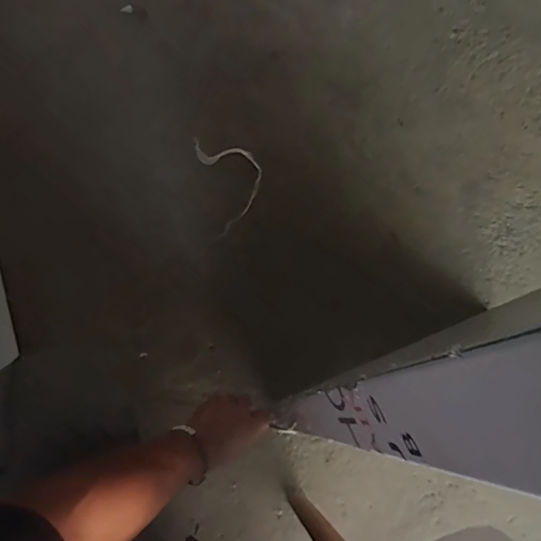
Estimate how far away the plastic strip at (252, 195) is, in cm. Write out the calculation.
Endpoints: (195, 138), (223, 236)
Actual size ~ 18.1 cm
Size in pixels = sqrt((223 - 195)**2 + (236 - 138)**2) = 102 px
Focal length ~ 490 px
Depth = focal length * actual size / size in pixels = 490 * 18.1 / 102 = 87.0 cm
